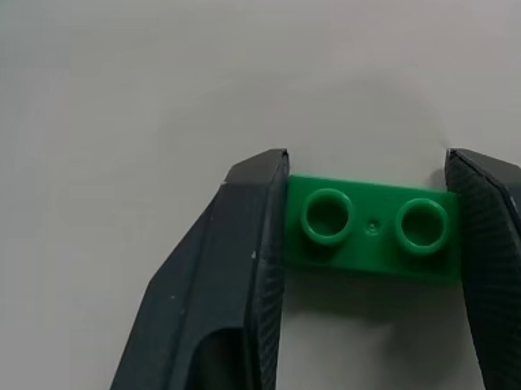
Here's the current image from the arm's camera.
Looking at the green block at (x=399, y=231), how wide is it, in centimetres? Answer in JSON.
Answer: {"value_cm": 1.5}
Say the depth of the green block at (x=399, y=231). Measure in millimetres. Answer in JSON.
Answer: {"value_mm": 90}
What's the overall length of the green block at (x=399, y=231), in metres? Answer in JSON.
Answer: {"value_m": 0.031}
